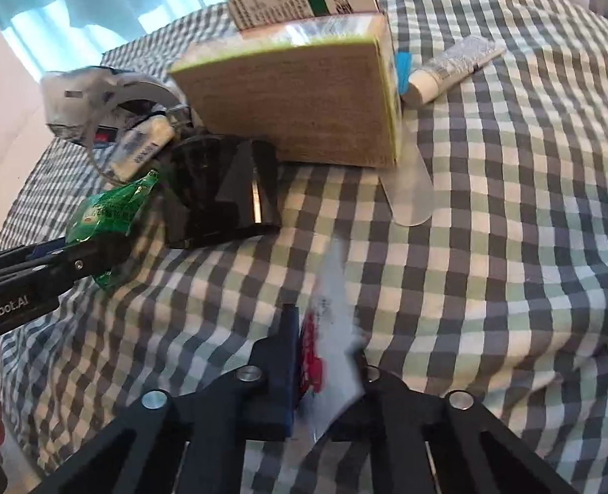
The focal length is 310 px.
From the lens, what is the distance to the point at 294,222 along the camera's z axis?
0.165 metres

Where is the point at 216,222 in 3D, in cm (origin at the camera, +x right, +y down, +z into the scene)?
(-4.7, -1.3, 15.9)

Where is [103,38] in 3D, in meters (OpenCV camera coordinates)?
(-0.672, -0.683, 0.675)

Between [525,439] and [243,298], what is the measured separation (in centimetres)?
15.4

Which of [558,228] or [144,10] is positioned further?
[144,10]

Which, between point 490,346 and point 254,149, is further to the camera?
point 254,149

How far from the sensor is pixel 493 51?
17.2 cm

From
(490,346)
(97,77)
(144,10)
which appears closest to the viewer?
(490,346)

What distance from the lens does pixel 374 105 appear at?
125mm

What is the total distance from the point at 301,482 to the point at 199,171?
0.170m

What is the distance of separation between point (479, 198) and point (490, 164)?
24 mm

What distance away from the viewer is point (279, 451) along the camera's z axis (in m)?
0.115

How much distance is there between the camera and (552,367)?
93 millimetres

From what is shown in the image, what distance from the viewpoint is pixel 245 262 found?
0.532 feet

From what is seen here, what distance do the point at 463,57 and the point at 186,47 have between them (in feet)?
1.121

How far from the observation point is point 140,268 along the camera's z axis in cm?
18.2

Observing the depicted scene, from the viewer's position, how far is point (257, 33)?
0.131 m

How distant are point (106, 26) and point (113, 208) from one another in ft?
3.333

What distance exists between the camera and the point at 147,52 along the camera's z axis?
38.1cm

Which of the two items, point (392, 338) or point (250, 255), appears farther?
point (250, 255)

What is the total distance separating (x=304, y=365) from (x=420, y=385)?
0.172ft

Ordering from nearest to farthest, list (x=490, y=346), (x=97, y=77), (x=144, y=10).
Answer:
(x=490, y=346) → (x=97, y=77) → (x=144, y=10)

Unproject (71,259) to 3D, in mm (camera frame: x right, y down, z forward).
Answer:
(-121, 8, 125)
